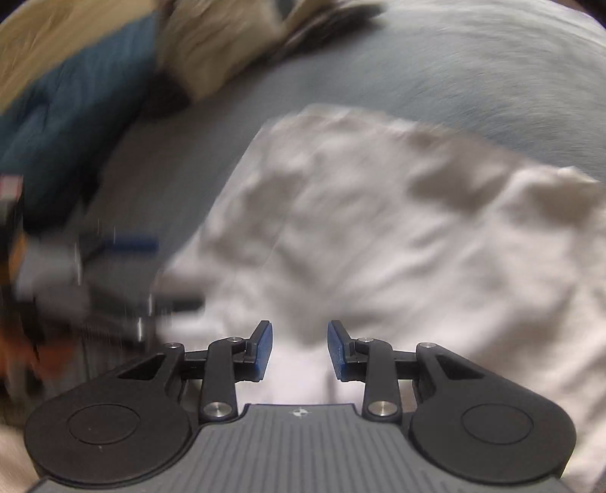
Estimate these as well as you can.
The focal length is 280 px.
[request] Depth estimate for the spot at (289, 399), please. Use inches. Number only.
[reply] 6.9
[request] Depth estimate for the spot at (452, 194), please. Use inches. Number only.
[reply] 7.5
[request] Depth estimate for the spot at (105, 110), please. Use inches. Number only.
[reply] 21.6
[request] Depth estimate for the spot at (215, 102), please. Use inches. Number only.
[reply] 16.7
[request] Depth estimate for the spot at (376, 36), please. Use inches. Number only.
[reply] 13.8
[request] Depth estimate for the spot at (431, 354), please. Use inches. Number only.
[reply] 3.1
